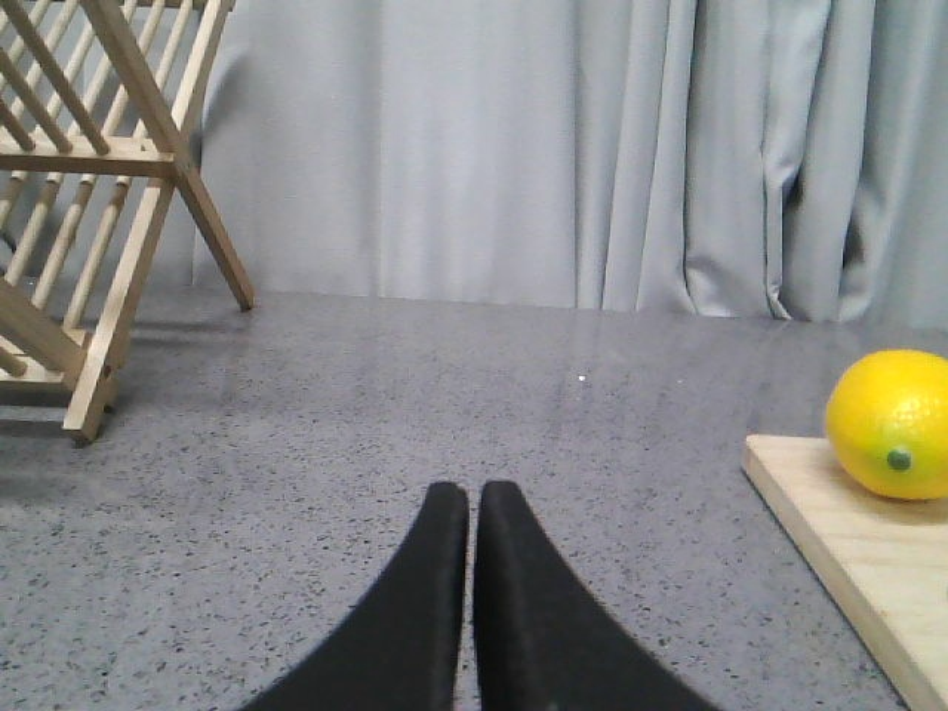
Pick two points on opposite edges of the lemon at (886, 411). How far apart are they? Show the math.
Actual size ≈ 6.8 cm
Opposite edges: (886, 350), (886, 495)
Apparent size = 495 − 350 = 145 px
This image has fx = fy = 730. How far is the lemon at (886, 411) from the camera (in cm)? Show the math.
Distance = focal length × actual size / apparent size = 730 × 6.8 / 145 = 34.2 cm
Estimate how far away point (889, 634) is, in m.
0.25
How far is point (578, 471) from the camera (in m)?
0.38
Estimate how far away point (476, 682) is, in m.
0.23
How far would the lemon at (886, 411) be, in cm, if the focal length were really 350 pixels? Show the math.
Distance = focal length × actual size / apparent size = 350 × 6.8 / 145 = 16.4 cm
